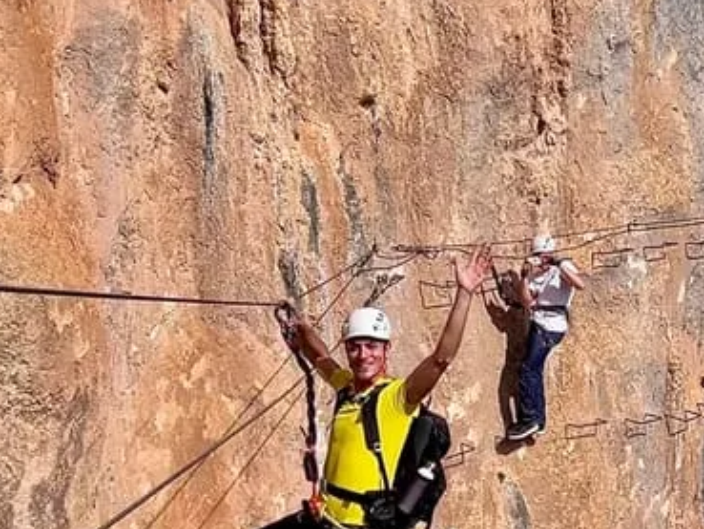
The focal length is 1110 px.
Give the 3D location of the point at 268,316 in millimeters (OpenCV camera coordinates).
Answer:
(-459, 294, 6355)

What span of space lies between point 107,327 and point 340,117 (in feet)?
7.14

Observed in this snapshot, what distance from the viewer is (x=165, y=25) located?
576cm

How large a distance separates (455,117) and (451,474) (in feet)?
7.53

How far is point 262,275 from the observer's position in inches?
249

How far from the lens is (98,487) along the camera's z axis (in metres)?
5.35

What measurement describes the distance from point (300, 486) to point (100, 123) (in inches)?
95.2

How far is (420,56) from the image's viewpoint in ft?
23.4

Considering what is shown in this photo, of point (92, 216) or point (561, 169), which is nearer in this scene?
point (92, 216)

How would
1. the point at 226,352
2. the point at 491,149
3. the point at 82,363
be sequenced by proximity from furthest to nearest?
the point at 491,149, the point at 226,352, the point at 82,363

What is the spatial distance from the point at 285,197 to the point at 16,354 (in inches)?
80.2

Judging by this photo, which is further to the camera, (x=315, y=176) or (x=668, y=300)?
(x=668, y=300)

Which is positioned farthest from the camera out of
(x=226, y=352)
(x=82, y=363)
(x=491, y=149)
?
(x=491, y=149)

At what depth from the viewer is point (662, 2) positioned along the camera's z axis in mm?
8127

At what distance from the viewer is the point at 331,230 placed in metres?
6.71

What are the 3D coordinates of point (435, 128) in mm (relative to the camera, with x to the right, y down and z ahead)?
(544, -855, 7149)

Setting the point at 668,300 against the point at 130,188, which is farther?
the point at 668,300

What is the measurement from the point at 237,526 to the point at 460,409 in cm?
170

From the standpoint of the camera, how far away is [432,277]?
713cm

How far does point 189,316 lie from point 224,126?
1027mm

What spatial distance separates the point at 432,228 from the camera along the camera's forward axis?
23.4ft

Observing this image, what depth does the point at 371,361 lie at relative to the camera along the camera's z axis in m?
5.13

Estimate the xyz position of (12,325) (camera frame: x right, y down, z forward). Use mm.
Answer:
(-1396, 263, 4846)
